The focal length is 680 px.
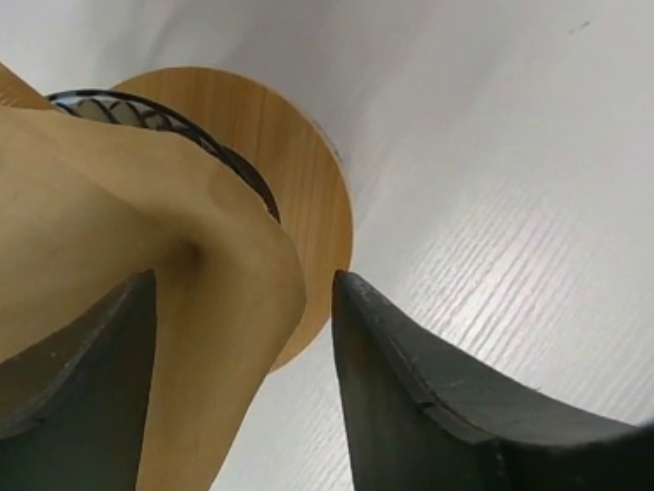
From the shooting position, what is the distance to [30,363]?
90mm

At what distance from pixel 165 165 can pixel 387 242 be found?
22.2cm

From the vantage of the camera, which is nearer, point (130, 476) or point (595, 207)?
point (130, 476)

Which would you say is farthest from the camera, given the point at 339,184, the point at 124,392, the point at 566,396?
the point at 566,396

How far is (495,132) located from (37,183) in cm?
24.6

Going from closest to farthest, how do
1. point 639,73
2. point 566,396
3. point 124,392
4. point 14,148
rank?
point 124,392 → point 14,148 → point 639,73 → point 566,396

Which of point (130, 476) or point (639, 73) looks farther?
point (639, 73)

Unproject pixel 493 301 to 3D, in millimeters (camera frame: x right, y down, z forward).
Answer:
(81, 27, 348)

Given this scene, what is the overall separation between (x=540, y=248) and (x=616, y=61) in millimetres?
93

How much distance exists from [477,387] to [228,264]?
0.212 ft

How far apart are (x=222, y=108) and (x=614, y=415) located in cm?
24.9

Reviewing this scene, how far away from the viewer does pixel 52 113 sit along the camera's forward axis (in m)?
0.135

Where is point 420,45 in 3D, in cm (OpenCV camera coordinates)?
(4.4, -9.6, 32.9)

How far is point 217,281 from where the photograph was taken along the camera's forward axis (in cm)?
13.9

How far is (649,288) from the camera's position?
34.2cm

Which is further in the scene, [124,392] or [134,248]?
[134,248]

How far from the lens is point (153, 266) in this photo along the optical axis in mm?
144

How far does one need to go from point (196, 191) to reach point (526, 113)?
237 millimetres

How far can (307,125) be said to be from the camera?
0.778 ft

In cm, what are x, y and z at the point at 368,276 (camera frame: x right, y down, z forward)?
(2.0, 1.5, 35.0)

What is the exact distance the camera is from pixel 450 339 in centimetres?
35.2

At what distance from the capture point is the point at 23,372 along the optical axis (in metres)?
0.086

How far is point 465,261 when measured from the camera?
345 millimetres
